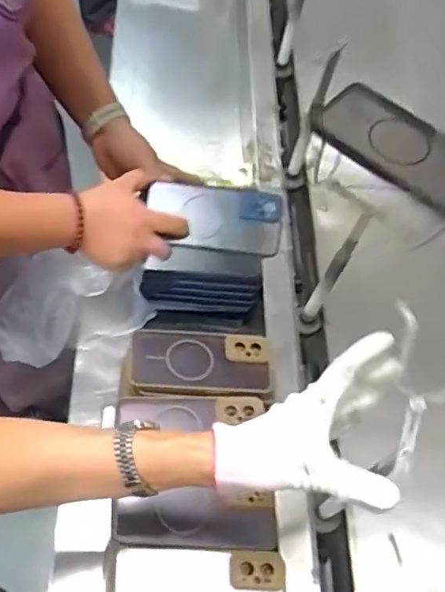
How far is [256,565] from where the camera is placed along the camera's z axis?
1.673 ft

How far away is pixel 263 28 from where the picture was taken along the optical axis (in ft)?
3.905

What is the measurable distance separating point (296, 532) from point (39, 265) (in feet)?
1.548

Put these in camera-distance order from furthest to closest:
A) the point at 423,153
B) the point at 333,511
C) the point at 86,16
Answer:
the point at 86,16, the point at 333,511, the point at 423,153

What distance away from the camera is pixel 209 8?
4.384 ft

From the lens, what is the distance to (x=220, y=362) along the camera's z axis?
2.110 feet

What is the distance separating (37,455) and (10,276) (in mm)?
412

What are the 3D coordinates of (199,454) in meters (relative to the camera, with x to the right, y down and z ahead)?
(-0.016, 0.112, 0.377)

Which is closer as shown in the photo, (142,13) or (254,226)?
(254,226)

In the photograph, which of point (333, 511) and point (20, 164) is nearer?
point (333, 511)

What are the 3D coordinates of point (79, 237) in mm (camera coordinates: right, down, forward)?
(-165, -65, 631)

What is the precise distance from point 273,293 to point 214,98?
669 millimetres

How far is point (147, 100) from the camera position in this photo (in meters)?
1.170

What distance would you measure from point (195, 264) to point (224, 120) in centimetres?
67.3

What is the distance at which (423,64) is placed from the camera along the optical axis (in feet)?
4.826

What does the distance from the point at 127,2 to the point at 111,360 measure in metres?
0.851

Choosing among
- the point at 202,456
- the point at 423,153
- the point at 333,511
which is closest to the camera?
the point at 202,456

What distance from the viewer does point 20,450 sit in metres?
0.369

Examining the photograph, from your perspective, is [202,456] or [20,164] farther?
[20,164]

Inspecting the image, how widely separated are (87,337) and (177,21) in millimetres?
849

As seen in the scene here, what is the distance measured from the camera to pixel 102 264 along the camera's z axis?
66.4 centimetres

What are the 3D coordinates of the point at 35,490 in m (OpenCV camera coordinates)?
(-0.134, 0.140, 0.366)

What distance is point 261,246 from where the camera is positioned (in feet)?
2.316
